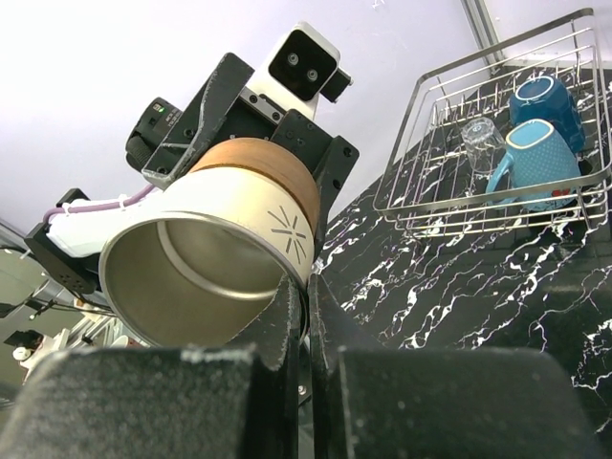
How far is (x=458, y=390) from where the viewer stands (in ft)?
0.105

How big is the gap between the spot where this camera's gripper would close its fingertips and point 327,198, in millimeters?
97

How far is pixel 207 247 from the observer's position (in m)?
0.171

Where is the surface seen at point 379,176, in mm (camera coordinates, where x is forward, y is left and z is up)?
(855, -158, 131)

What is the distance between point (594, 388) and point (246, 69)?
0.442 meters

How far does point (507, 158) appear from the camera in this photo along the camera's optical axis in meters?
0.487

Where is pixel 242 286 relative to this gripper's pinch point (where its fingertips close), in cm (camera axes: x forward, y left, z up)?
(2.9, 3.0, -0.6)

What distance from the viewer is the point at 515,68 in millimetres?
804

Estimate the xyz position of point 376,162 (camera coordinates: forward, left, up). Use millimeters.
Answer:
(905, -160, 173)

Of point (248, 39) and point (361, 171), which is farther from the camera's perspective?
point (361, 171)

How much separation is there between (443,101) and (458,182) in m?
0.297

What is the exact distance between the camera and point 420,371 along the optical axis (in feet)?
0.109

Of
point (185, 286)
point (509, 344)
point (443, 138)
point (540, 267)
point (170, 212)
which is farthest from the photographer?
point (443, 138)

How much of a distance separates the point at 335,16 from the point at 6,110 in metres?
0.610

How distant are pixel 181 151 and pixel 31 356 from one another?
57.08 inches

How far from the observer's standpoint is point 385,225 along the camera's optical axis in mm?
728

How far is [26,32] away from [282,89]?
56.4 cm

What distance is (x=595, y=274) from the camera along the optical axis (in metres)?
0.443

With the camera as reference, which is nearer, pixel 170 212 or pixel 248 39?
pixel 170 212

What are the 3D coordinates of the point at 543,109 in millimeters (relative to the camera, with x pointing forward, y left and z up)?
(494, -312, 166)

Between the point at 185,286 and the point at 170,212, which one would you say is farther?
the point at 185,286

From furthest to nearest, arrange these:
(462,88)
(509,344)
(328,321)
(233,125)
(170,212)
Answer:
(462,88) > (509,344) > (233,125) > (170,212) > (328,321)

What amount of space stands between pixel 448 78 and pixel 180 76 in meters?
0.600

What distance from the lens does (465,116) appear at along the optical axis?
0.801 m

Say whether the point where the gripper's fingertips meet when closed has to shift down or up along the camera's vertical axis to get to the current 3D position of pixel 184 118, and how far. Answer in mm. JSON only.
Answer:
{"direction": "up", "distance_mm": 93}

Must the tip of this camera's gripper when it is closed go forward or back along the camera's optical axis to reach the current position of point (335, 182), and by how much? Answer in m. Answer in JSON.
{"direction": "forward", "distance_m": 0.108}

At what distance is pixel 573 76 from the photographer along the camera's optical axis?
67.8cm
